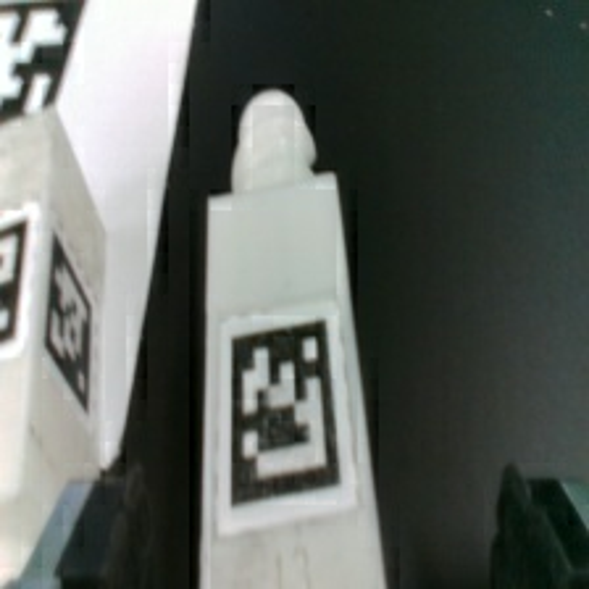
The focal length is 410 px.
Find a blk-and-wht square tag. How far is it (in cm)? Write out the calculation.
Position in the image: (285, 408)
Edge pixels: (232, 415), (332, 409)
Size in the image = sqrt((332 - 232)^2 + (415 - 409)^2) = 100 px
Physical size ≈ 1.9 cm
Depth = focal length * physical size / size in the image = 410 * 1.9 / 100 = 7.8 cm
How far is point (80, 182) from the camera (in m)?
0.12
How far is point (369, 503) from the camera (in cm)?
7.1
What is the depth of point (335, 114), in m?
0.15
